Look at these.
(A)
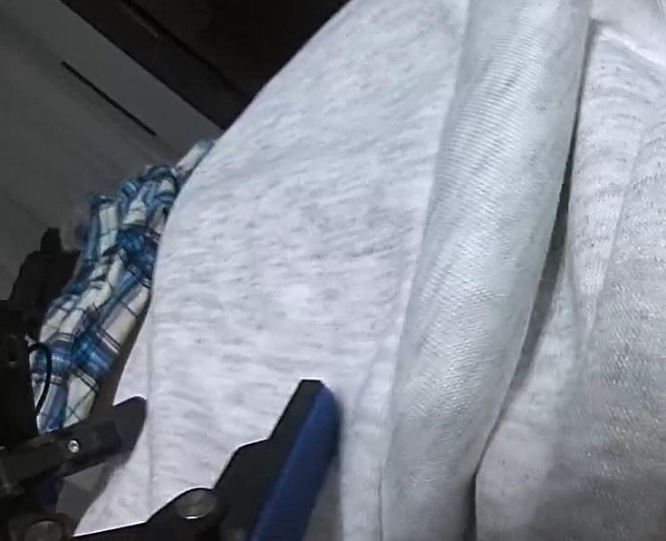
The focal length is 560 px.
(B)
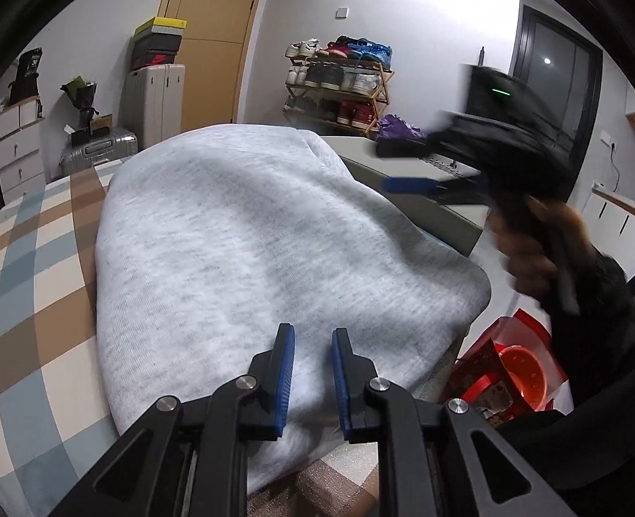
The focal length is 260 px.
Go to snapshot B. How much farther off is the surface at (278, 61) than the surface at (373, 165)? 120.9 cm
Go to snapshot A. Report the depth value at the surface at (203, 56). 220.5 cm
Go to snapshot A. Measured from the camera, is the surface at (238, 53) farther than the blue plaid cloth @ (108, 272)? yes
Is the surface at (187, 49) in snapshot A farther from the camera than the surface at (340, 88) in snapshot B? yes
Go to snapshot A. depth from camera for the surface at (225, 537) 7.9 cm
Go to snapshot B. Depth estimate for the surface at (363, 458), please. 11.4 cm
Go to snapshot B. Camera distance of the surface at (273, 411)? 6.7 cm
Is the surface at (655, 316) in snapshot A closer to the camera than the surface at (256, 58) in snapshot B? yes
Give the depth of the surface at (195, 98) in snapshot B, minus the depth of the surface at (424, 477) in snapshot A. 150.4 cm
